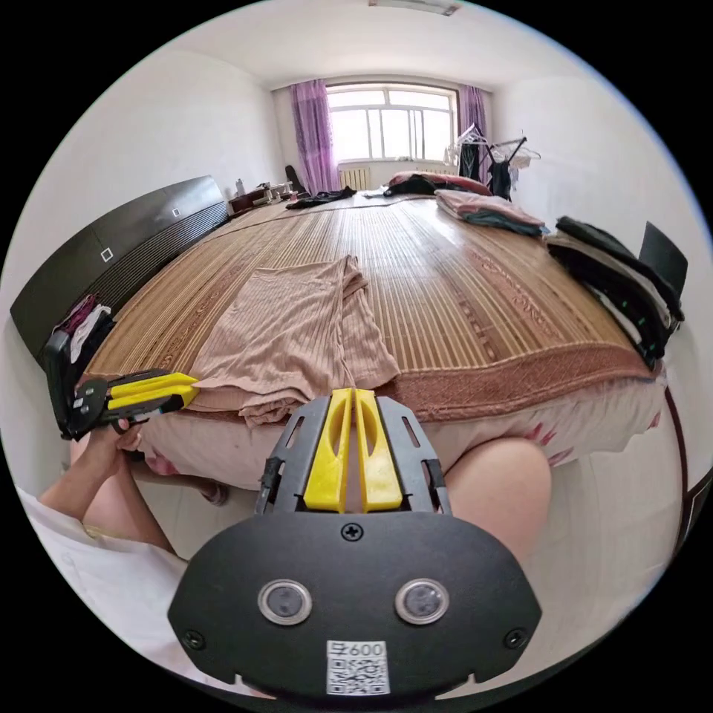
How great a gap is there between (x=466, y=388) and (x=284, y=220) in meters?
1.10

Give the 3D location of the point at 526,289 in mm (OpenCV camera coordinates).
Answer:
(298, -133, 283)

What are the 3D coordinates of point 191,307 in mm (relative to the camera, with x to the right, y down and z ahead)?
(-435, -150, 432)

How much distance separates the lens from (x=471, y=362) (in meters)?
0.24

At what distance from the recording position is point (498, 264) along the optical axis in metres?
0.35

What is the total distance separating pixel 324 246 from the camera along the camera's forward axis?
53.6 centimetres

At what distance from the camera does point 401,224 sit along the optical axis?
0.61 meters

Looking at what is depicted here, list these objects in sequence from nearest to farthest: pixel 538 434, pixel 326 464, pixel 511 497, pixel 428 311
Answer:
pixel 326 464, pixel 511 497, pixel 538 434, pixel 428 311

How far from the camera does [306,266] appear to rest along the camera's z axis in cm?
44.5

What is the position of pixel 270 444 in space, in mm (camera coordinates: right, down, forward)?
(-102, 93, 222)

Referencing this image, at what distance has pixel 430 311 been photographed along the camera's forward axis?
0.31 metres

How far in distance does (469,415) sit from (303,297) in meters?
0.33

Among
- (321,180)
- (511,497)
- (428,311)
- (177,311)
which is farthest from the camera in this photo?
(321,180)

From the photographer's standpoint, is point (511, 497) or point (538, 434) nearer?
point (511, 497)

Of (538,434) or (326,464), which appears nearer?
(326,464)

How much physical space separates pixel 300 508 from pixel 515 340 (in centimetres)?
29.5

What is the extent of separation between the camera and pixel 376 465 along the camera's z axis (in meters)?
0.07

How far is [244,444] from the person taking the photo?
22.7 centimetres

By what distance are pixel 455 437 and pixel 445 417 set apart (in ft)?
0.09

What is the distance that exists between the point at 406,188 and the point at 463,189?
0.37 meters

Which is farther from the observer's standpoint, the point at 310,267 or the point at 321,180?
the point at 321,180

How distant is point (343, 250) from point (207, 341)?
0.39 meters

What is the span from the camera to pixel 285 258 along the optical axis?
0.52 m
